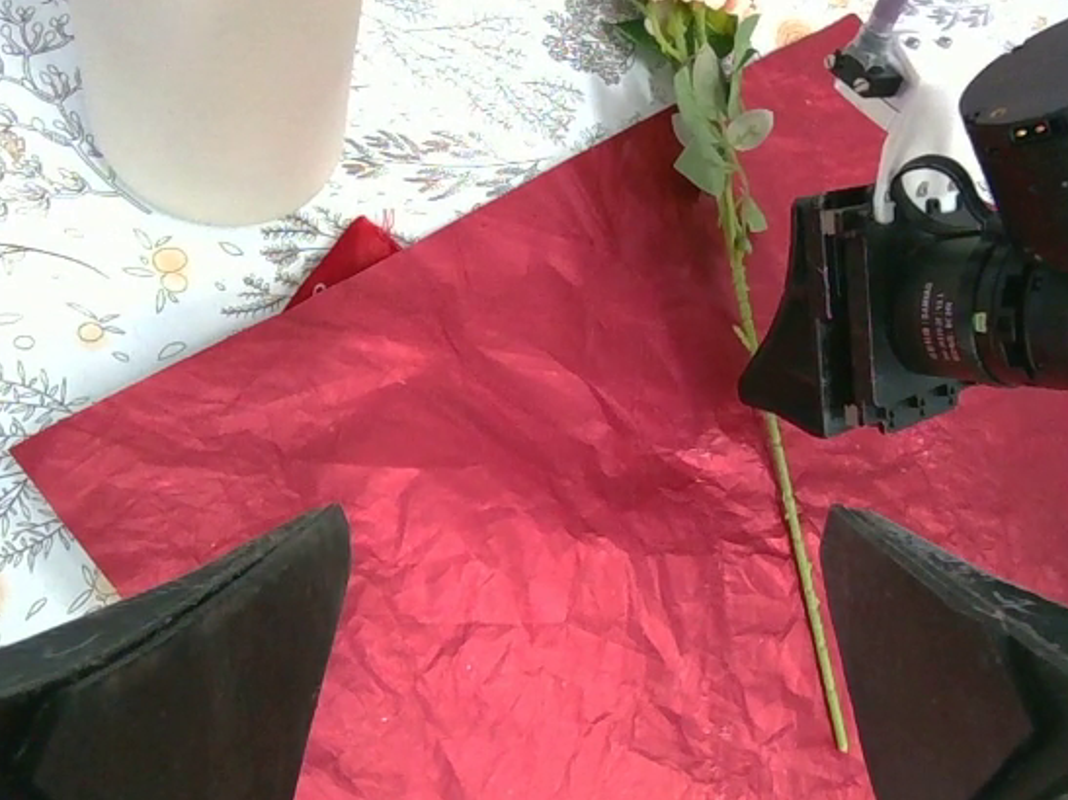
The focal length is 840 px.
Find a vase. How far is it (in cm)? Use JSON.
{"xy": [215, 63], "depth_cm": 25.7}
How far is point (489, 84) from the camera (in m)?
0.42
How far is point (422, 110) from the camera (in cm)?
40.5
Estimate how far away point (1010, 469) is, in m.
0.50
